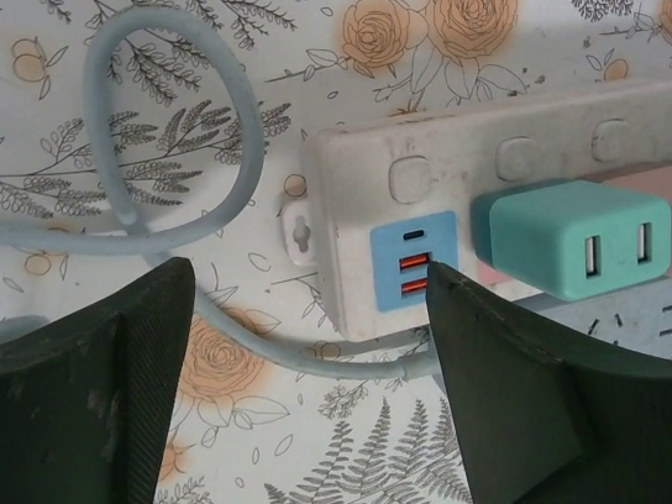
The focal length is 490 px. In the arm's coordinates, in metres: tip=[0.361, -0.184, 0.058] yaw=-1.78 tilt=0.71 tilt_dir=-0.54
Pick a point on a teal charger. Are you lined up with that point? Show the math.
Teal charger: pixel (576, 239)
Spot straight below the gripper: (278, 232)
Error right in the image ≈ 0.070 m
Error up in the image ≈ 0.013 m
Image right, in the arm's axes = (cos(yaw), sin(yaw)) = (cos(-1.78), sin(-1.78)) = (-0.208, -0.978)
Image up, in the arm's axes = (-sin(yaw), cos(yaw)) = (0.978, -0.208)
Move = error right · image right + error up · image up = 0.070 · (-0.208, -0.978) + 0.013 · (0.978, -0.208) = (-0.002, -0.071) m
New position = tip + move = (0.361, -0.184) + (-0.002, -0.071) = (0.359, -0.255) m
Distance to move = √((-0.002)² + (-0.071)²) = 0.071 m
Lined up (within 0.02 m)? 0.071 ≥ 0.02, so no
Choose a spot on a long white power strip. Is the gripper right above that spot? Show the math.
Long white power strip: pixel (387, 179)
Spot straight below the gripper: (278, 232)
Error right in the image ≈ 0.032 m
Error up in the image ≈ 0.024 m
Image right, in the arm's axes = (cos(yaw), sin(yaw)) = (cos(-1.78), sin(-1.78)) = (-0.208, -0.978)
Image up, in the arm's axes = (-sin(yaw), cos(yaw)) = (0.978, -0.208)
Move = error right · image right + error up · image up = 0.032 · (-0.208, -0.978) + 0.024 · (0.978, -0.208) = (0.017, -0.036) m
New position = tip + move = (0.361, -0.184) + (0.017, -0.036) = (0.378, -0.220) m
Distance to move = √(0.017² + (-0.036)²) = 0.040 m
Lined up (within 0.02 m)? 0.040 ≥ 0.02, so no
